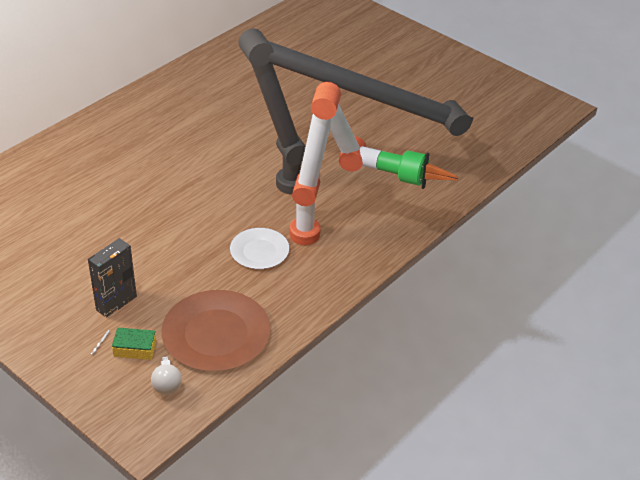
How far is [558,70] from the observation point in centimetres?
441.8

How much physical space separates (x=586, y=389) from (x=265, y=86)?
1381 mm

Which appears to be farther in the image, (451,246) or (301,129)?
(451,246)

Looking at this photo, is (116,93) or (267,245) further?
(116,93)

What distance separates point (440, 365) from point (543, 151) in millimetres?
724

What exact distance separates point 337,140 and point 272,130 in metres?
0.55

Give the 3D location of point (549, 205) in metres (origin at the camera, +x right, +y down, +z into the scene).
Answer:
(0.817, -0.123, 3.790)

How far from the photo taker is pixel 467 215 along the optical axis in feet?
9.14

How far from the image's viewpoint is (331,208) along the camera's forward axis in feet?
9.13

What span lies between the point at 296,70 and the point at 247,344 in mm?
656

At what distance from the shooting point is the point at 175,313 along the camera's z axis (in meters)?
2.48

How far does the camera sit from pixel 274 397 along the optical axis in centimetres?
312.2

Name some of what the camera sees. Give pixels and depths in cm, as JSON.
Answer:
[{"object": "sponge", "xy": [134, 343], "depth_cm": 237.1}, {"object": "box", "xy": [112, 277], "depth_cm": 241.7}]

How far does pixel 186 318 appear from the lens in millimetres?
2473

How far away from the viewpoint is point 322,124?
242.7 cm

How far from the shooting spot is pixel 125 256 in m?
2.42

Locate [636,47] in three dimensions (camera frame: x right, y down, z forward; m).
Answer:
(1.358, -0.826, 4.565)

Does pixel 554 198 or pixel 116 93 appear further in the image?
pixel 554 198
